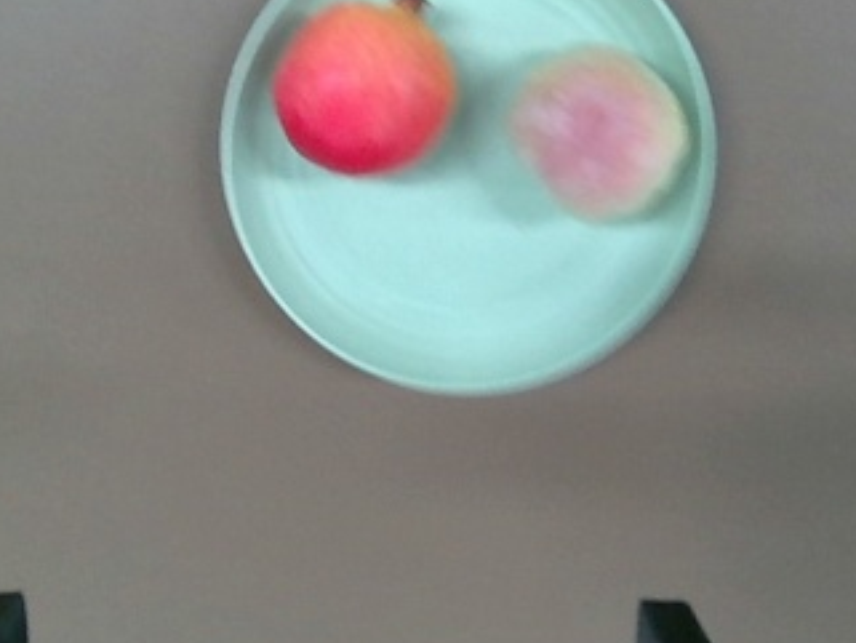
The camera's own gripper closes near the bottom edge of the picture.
[INFO] claw tip to the fruit at (364, 84) distance (metres): 0.291
[INFO] claw alignment to the green plate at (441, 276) (metres): 0.030 to the right, 0.006 up
[INFO] the green plate approach depth from the jaw tips (metres): 0.344
